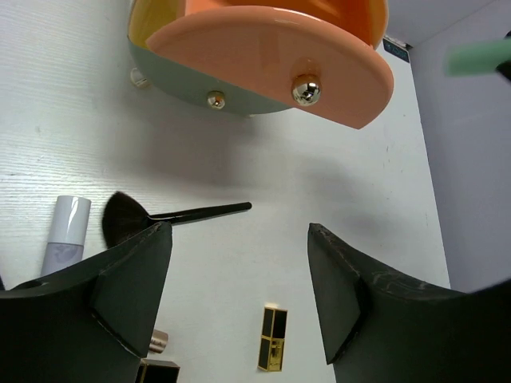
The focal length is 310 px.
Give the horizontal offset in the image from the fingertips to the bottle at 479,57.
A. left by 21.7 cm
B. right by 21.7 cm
B.
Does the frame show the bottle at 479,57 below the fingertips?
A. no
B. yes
A.
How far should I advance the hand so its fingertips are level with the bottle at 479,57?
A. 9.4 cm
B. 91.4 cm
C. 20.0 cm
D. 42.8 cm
C.
